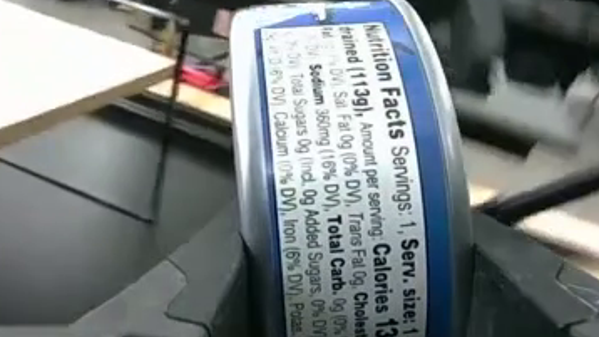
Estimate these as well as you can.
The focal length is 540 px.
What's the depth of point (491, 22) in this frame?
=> That's 16.8 centimetres.
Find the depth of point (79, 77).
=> The camera is 34.1 centimetres from point (79, 77).
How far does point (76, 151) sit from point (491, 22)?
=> About 47.9 centimetres, straight-line.
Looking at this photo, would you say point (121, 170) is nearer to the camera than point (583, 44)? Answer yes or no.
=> No.
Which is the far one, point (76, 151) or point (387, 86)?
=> Point (76, 151) is more distant.
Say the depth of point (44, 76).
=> Looks like 32.9 centimetres.
